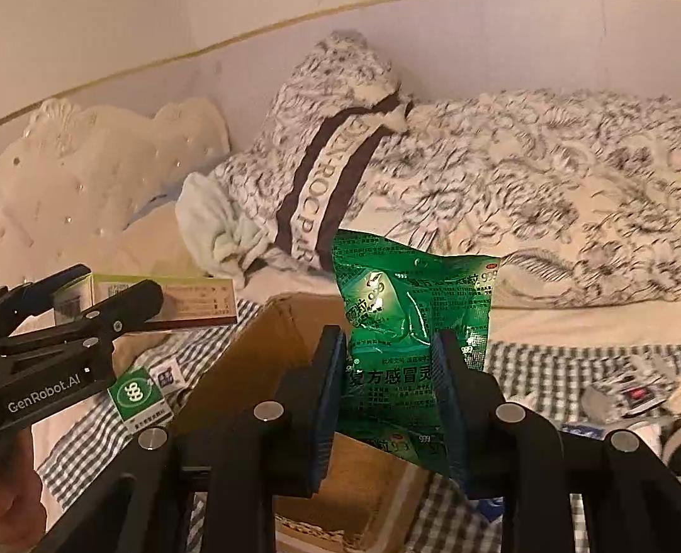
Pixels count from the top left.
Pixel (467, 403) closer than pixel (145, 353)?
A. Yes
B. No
A.
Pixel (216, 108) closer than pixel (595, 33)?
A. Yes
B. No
B.
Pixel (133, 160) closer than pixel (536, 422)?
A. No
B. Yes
A.
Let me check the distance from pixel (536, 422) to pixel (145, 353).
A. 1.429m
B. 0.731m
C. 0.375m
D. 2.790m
B.
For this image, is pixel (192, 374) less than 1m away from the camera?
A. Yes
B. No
A.
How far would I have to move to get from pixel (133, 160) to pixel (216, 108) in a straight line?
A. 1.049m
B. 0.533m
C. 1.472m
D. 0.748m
B.
